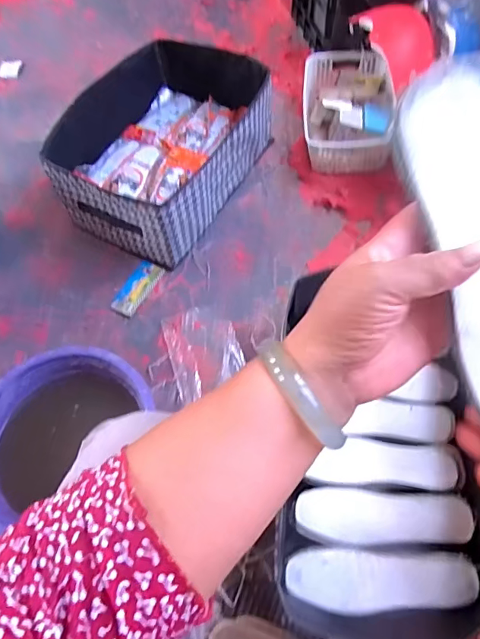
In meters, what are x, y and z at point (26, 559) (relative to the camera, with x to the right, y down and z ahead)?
(-0.108, 0.121, 0.241)

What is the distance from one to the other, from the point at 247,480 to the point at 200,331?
2.170 ft

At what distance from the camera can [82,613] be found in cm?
23.3

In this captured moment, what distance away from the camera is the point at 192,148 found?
1.073 metres

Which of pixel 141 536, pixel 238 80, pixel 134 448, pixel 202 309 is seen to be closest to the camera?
pixel 141 536

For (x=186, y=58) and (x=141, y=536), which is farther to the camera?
(x=186, y=58)

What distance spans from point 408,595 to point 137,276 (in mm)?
710

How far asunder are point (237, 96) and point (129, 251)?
1.443 ft

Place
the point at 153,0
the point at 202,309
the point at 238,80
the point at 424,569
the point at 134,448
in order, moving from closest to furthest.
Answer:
the point at 134,448 < the point at 424,569 < the point at 202,309 < the point at 238,80 < the point at 153,0

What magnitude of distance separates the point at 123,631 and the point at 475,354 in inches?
8.99

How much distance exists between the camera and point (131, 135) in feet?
3.544

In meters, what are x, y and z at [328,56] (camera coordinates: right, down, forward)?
(0.216, -0.641, 1.164)

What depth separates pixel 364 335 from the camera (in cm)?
24.8

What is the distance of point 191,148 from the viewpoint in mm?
1072

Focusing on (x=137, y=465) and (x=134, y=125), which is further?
(x=134, y=125)

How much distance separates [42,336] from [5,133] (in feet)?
1.950

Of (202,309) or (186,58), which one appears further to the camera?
(186,58)

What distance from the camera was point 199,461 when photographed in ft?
0.849

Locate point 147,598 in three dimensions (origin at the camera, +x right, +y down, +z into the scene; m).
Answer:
(-0.046, 0.140, 0.240)

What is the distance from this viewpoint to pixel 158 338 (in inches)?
35.78

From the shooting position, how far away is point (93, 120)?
101.1 centimetres

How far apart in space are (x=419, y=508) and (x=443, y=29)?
3.137ft

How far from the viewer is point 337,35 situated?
1.137 metres
